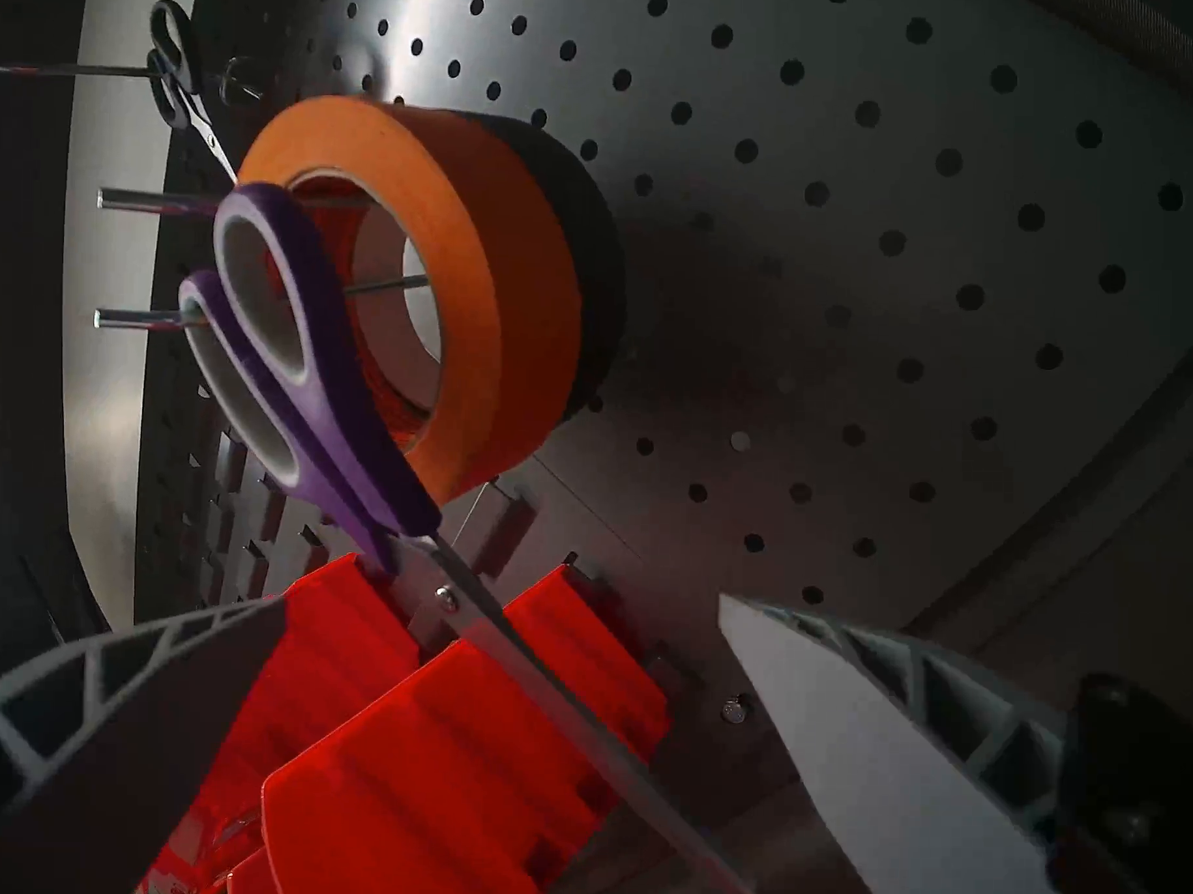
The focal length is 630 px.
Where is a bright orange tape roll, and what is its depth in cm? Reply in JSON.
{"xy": [457, 191], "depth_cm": 14.2}
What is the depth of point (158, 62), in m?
0.289
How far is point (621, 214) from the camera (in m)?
0.216
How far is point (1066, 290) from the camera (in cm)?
13.9
